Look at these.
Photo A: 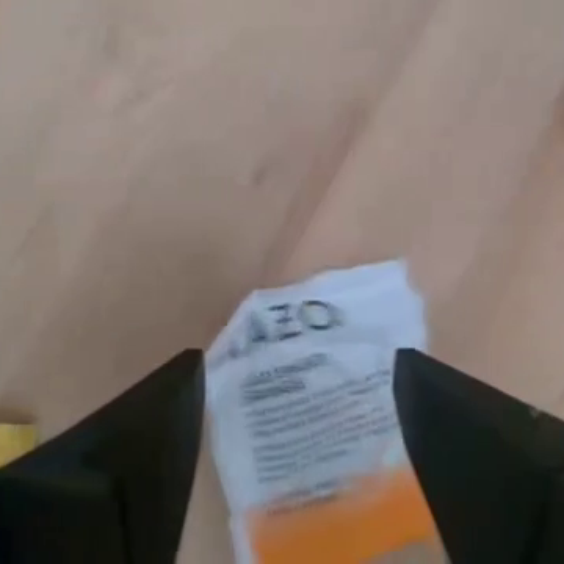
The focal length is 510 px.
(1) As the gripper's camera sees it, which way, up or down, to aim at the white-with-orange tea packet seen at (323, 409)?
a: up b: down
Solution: b: down
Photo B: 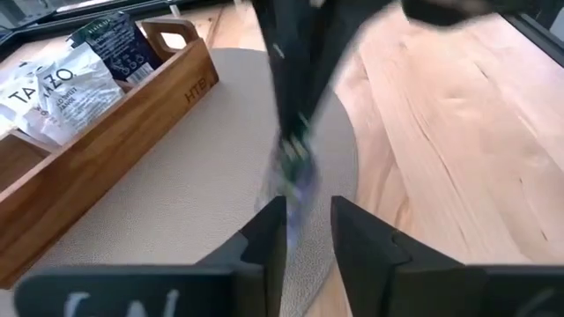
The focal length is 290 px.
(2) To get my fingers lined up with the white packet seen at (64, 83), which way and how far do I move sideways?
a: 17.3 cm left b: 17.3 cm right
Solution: a: 17.3 cm left
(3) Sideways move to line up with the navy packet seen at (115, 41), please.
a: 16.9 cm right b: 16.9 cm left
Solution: b: 16.9 cm left
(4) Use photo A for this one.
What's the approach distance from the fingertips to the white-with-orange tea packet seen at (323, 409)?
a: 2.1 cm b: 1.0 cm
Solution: a: 2.1 cm
